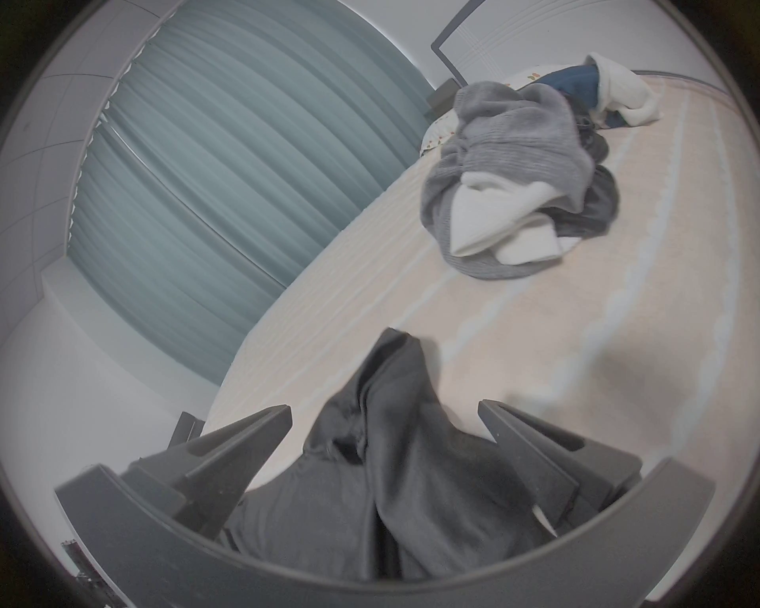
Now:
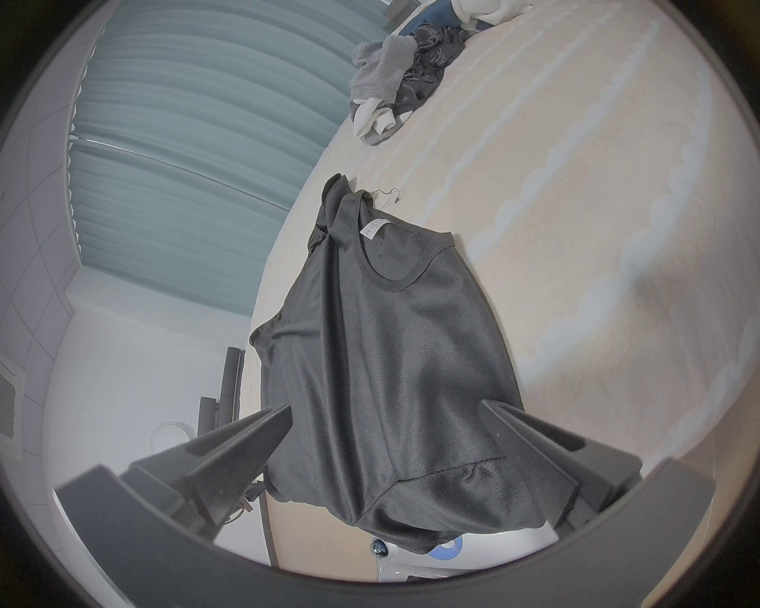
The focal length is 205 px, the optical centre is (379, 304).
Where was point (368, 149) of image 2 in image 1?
[458, 278]
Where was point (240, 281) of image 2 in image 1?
[213, 345]
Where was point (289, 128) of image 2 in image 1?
[307, 199]
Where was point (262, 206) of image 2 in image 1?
[257, 274]
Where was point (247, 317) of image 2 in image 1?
[212, 385]
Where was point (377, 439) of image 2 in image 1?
out of view
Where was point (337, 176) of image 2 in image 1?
[405, 340]
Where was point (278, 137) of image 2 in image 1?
[293, 205]
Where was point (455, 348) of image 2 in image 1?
out of view
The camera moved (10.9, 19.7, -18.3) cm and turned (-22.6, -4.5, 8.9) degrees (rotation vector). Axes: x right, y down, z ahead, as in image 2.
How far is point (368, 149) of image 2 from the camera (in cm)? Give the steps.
Same point in image 1: (458, 278)
Lens distortion: too large to triangulate
Estimated depth ≈ 36.0 cm
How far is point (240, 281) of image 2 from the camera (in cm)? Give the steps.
Same point in image 1: (213, 345)
Lens distortion: too large to triangulate
Estimated depth ≈ 201.7 cm
